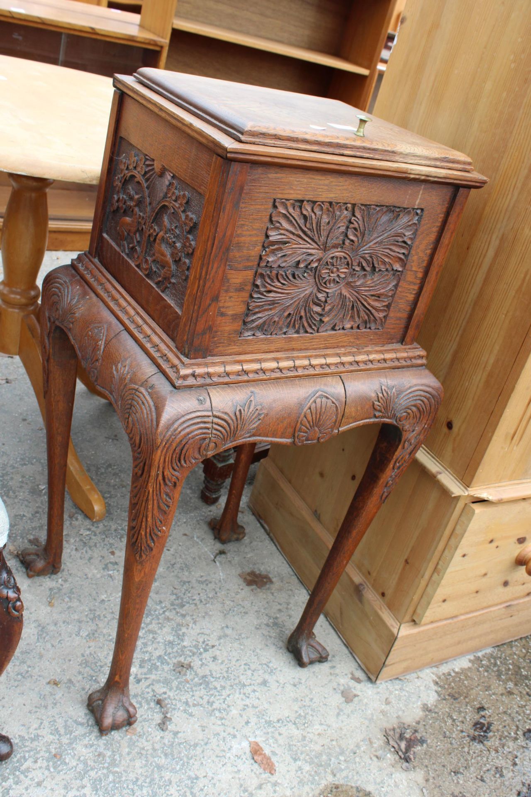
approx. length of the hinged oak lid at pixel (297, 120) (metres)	0.44
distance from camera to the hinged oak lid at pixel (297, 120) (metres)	1.26
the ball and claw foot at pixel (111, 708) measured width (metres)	0.07
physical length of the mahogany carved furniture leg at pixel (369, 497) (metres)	0.47
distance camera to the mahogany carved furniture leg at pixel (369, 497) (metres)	1.56
